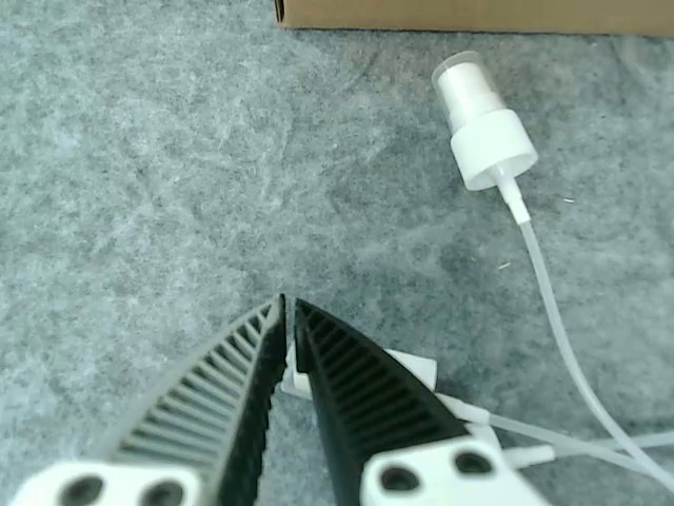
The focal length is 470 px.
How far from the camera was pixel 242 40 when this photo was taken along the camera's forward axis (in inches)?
7.92

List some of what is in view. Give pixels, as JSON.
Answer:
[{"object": "box wall", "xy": [474, 14]}]

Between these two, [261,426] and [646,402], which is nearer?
[261,426]

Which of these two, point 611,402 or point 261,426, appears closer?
point 261,426

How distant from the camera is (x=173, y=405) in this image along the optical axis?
0.302ft

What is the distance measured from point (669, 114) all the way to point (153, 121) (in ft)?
0.690

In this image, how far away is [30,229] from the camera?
186 mm

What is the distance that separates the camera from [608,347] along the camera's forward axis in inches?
6.87

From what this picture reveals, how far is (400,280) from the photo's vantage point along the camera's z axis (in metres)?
0.180

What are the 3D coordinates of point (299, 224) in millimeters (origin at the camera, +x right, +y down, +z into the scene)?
(-14, -13, 185)

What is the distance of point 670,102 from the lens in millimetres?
195

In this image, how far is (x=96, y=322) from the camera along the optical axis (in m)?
0.179

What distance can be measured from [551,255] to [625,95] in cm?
7.6

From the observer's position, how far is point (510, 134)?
0.158m

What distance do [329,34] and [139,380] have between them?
15.6 cm

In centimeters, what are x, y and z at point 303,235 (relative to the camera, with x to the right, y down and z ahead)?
(-1.3, -0.8, 18.4)

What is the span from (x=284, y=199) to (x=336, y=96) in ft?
0.159
